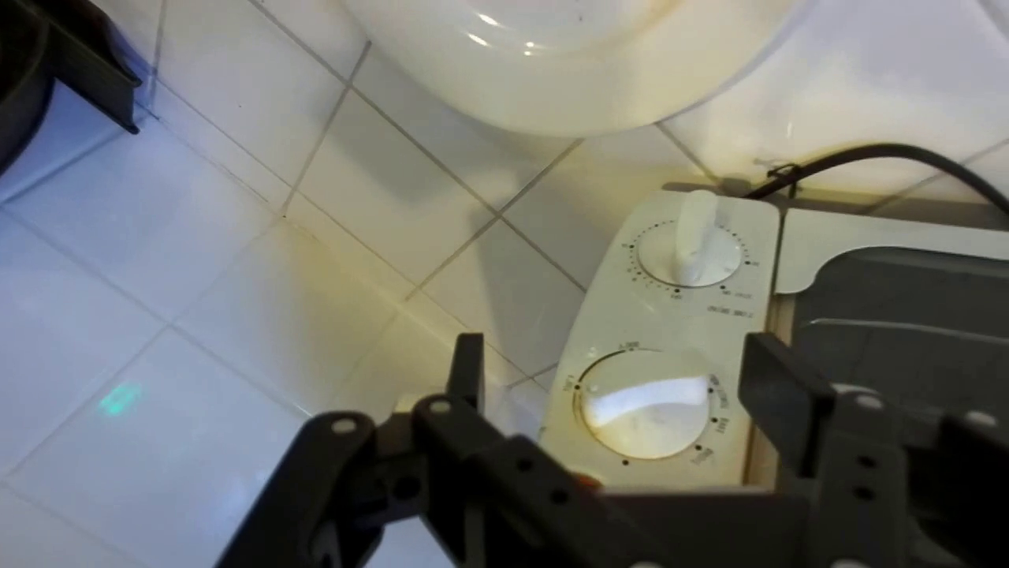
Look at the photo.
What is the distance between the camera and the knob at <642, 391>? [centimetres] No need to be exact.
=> About 18 centimetres from the camera.
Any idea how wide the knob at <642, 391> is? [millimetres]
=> The knob at <642, 391>: about 39 millimetres.
